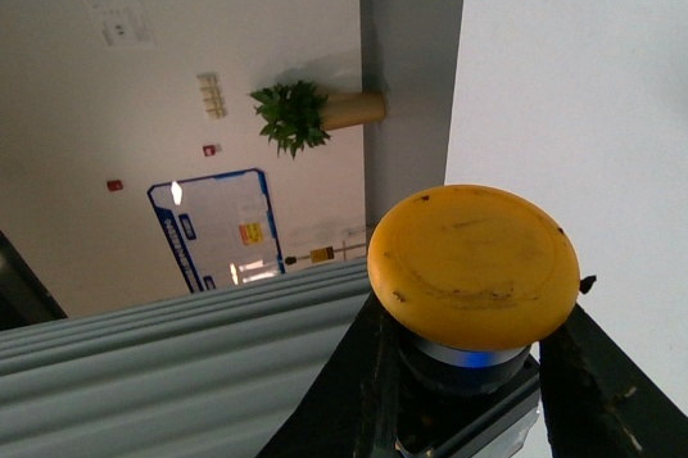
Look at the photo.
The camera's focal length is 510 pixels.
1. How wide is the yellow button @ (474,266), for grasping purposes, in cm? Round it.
3 centimetres
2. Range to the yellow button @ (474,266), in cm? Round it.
8 centimetres
